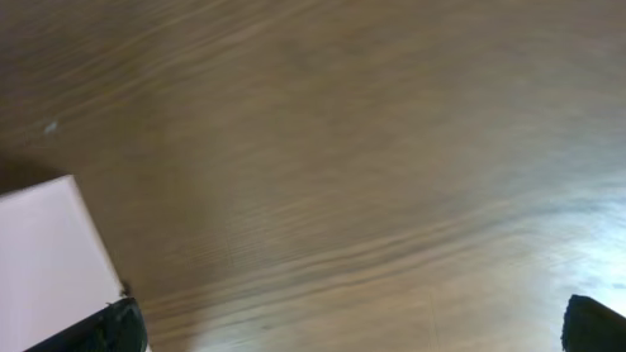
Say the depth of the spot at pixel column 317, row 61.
24.8 cm
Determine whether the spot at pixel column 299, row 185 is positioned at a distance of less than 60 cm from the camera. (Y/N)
Y
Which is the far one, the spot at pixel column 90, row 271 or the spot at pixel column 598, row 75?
the spot at pixel column 90, row 271
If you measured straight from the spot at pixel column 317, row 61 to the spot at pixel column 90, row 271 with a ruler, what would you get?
21.1 cm
